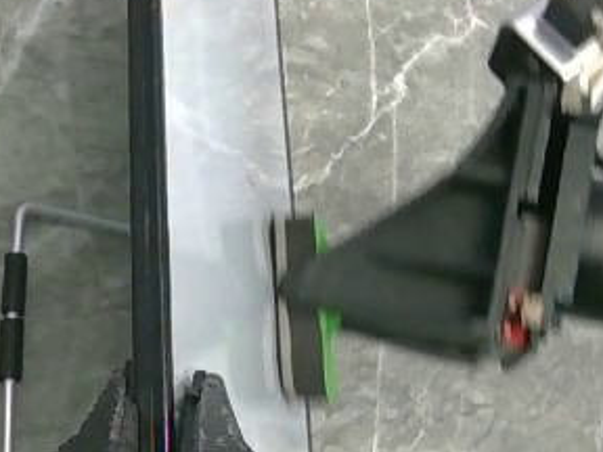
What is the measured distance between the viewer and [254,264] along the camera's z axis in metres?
0.290

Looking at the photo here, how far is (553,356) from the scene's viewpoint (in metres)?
0.618

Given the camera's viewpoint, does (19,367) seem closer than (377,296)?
No

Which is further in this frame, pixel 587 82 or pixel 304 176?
pixel 304 176

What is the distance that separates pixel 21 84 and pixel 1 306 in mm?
112

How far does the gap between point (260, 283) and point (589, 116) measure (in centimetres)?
13.4

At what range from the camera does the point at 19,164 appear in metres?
0.372

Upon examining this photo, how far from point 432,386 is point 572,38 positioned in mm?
241

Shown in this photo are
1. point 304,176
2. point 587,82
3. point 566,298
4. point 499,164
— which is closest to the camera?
point 566,298

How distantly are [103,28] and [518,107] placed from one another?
22.4cm

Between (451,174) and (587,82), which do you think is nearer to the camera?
(451,174)

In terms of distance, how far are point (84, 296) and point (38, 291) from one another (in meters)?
0.023

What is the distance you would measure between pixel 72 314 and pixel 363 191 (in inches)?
9.02

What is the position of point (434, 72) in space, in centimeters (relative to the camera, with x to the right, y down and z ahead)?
(9.6, -11.3, 63.4)

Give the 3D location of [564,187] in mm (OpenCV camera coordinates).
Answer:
(92, -13, 304)

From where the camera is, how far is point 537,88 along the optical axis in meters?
0.320

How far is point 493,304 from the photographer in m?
0.293

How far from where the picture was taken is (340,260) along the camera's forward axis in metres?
0.316

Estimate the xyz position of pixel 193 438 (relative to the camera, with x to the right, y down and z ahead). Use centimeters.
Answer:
(-1.4, 2.8, 10.5)

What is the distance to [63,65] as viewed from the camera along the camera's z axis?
1.337 feet

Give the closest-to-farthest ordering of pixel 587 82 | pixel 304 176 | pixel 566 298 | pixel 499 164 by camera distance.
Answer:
pixel 566 298 → pixel 499 164 → pixel 587 82 → pixel 304 176

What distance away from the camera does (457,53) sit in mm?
663

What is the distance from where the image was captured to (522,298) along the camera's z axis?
297mm
